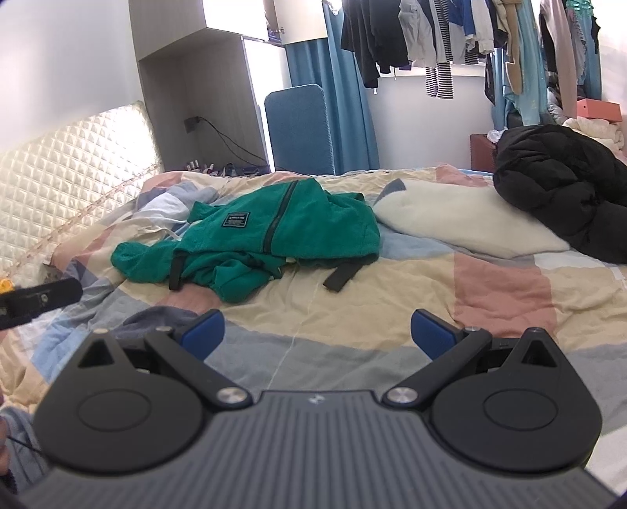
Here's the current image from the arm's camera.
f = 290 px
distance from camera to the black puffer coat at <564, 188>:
44.4 cm
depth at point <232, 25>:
120.0 cm
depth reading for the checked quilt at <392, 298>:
47.3 cm
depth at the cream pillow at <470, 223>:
55.2 cm
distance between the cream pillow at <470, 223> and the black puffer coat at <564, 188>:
24.2 cm
